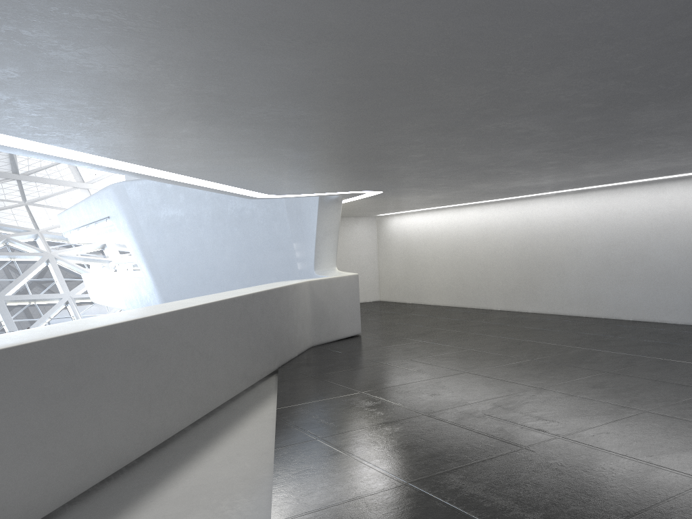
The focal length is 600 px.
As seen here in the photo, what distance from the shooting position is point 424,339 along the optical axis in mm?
15396

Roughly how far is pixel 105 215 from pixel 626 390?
1004 inches

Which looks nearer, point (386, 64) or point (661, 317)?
point (386, 64)

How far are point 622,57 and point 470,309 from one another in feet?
56.2

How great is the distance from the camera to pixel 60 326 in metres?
6.87

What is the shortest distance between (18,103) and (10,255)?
1907 inches

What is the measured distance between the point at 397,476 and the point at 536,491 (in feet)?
4.59

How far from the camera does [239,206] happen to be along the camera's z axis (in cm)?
2202

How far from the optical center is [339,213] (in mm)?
17526

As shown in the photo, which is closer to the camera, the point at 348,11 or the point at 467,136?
the point at 348,11

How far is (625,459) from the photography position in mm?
6424

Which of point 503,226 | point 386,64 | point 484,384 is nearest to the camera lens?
point 386,64

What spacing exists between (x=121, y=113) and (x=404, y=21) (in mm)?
3155

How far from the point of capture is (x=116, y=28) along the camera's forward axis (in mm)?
3799

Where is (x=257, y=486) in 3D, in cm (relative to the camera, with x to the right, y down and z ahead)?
(-95, 244, 644)

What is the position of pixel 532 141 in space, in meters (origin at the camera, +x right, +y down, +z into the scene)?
(2.91, -1.83, 9.32)

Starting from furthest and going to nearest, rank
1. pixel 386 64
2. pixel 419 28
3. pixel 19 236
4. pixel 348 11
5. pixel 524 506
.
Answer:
pixel 19 236, pixel 524 506, pixel 386 64, pixel 419 28, pixel 348 11

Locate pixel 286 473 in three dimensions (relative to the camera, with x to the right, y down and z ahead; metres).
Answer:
(-0.65, 2.32, 6.51)

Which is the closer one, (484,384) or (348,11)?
(348,11)

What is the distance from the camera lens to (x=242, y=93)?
5.45 meters

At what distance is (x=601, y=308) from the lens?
17906 mm

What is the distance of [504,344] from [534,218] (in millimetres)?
7176

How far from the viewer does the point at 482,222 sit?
21.8m
